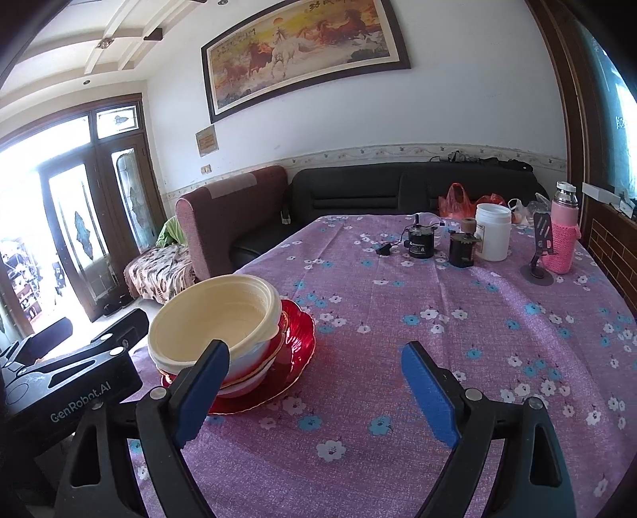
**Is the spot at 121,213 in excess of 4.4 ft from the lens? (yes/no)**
Yes.

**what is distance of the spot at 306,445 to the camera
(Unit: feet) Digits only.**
0.6

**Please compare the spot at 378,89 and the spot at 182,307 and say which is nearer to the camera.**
spot at 182,307

